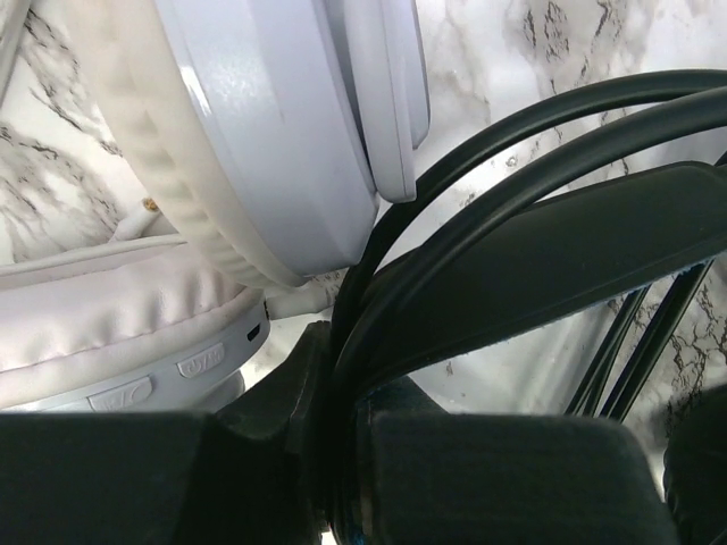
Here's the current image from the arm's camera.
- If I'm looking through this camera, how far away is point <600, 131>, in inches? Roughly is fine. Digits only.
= 3
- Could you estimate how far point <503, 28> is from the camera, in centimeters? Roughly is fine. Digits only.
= 12
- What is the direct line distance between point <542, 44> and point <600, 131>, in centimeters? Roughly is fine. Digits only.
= 6
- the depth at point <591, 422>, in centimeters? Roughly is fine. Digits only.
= 3
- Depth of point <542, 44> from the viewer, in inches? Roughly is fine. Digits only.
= 5
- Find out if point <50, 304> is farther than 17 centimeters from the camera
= no
